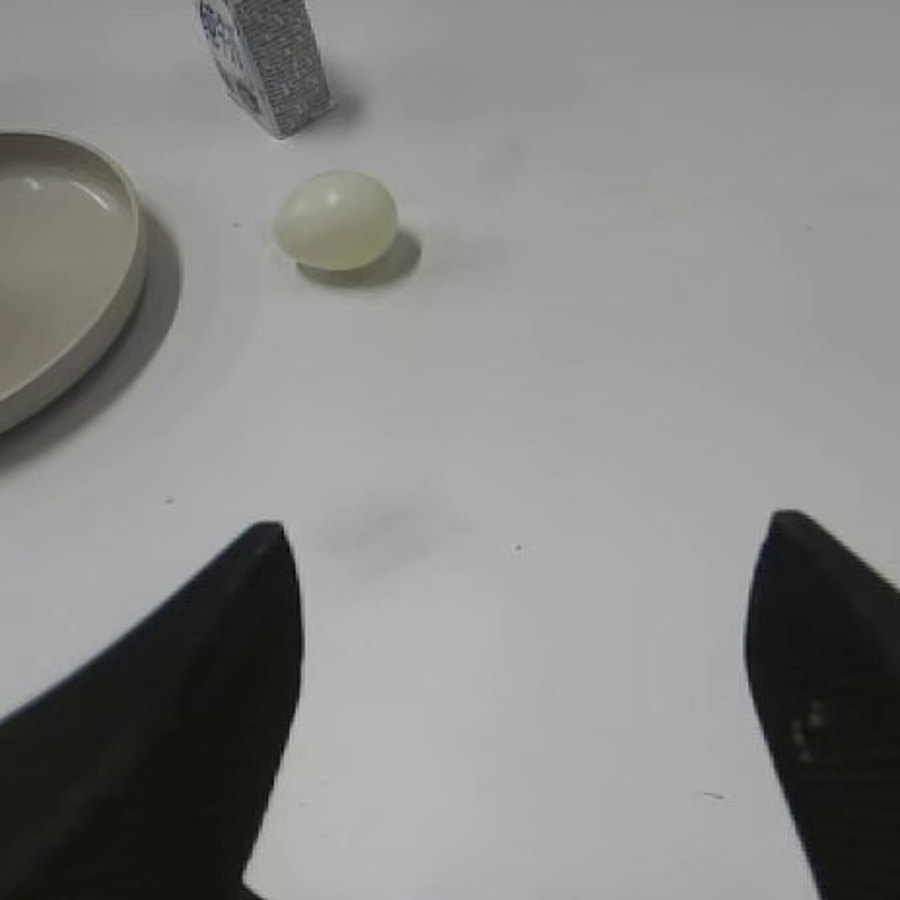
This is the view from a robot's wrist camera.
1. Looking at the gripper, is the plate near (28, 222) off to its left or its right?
Pretty sure it's left.
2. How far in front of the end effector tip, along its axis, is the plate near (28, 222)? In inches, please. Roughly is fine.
Roughly 14 inches ahead of the tips.
